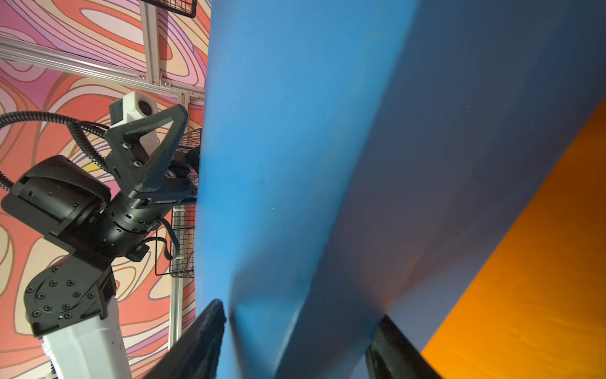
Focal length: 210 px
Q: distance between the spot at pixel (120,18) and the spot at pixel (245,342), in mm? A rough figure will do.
About 750 mm, straight-line.
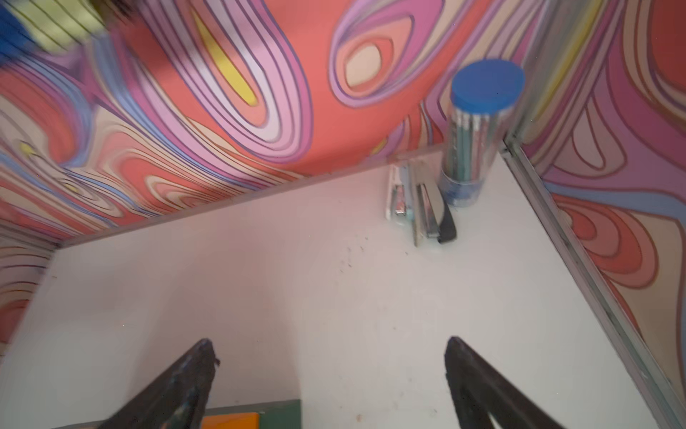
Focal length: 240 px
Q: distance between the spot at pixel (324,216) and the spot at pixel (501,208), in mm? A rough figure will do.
About 314 mm, straight-line.
